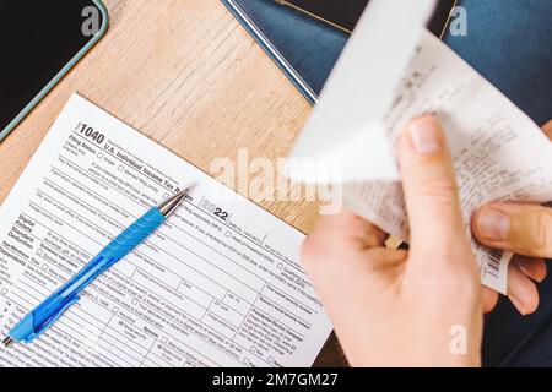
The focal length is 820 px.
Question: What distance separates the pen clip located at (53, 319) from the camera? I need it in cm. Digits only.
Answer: 51.0

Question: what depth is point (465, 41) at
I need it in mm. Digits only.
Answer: 619

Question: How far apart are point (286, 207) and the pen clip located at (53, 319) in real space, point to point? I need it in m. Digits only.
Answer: 0.160

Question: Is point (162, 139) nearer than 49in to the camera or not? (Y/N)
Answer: Y

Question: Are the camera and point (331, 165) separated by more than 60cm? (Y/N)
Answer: N

